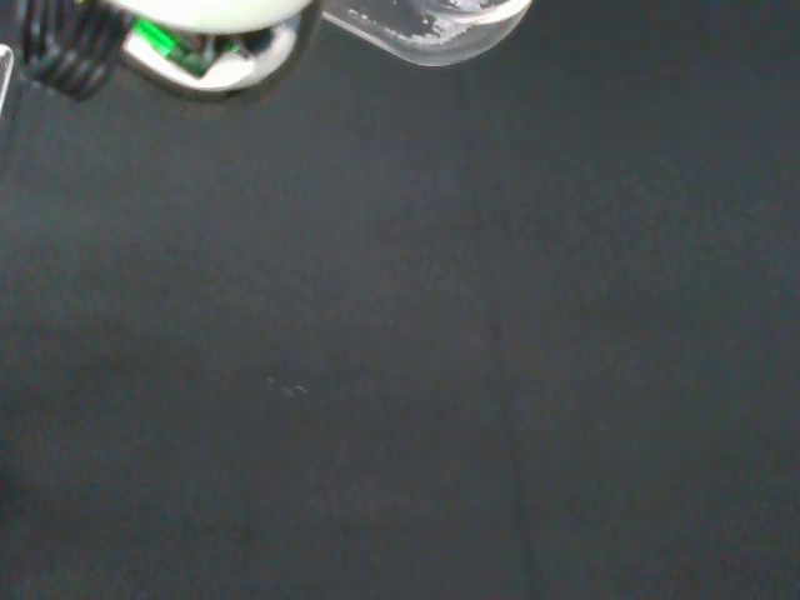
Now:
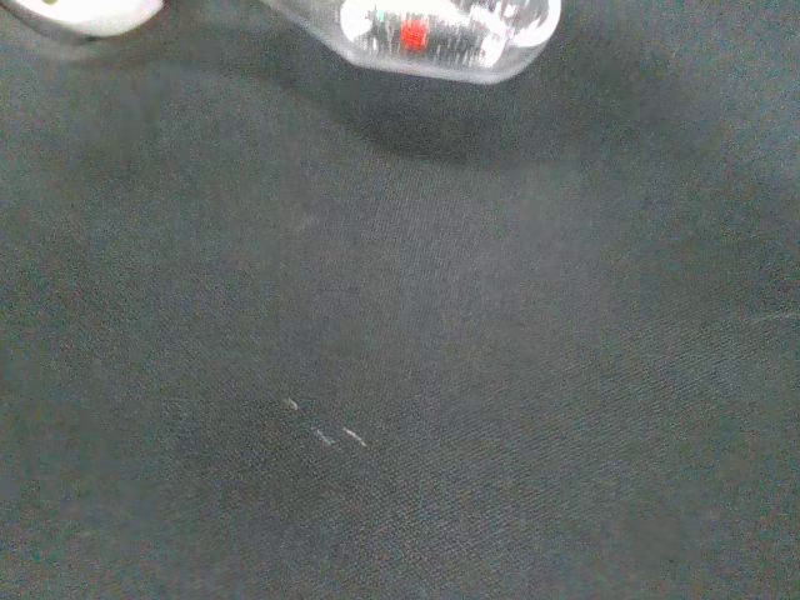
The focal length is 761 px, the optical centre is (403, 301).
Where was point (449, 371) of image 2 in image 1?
[340, 354]
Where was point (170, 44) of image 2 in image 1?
[167, 221]
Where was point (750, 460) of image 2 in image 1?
[481, 368]
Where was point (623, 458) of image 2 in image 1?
[426, 377]
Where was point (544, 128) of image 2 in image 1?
[361, 233]
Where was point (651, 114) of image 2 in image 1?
[411, 218]
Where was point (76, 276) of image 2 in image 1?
[152, 341]
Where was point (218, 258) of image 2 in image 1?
[218, 321]
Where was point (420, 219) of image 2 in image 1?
[311, 286]
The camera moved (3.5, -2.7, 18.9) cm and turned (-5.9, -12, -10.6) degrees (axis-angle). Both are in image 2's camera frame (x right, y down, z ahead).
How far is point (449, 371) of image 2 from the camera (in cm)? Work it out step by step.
Same point in image 1: (340, 354)
Lens distortion: small
Without the rotation = (340, 354) rotated by (5.9, 12, 10.6) degrees = (498, 278)
Parallax in y = 278 - 371 = -93 px
Pixels from centre = 278 - 301 = -23 px
Depth = (focal length * move down - pixels from centre * move ahead) / parallax = (761 * (-2.7) - (-23) * 18.9) / (-93) = (-2054.7 - (-434.7)) / (-93) = -1620 / (-93) = 17.4 cm
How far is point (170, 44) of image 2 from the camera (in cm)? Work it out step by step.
Same point in image 1: (167, 221)
Lens distortion: small
Without the rotation = (167, 221) rotated by (5.9, 12, 10.6) degrees = (355, 119)
Parallax in x = 355 - 170 = 185 px
Pixels from centre = 355 - 403 = -48 px
Depth = (focal length * move right - pixels from centre * move ahead) / parallax = (761 * 3.5 - (-48) * 18.9) / 185 = (2663.5 - (-907.2)) / 185 = 3570.7 / 185 = 19.3 cm
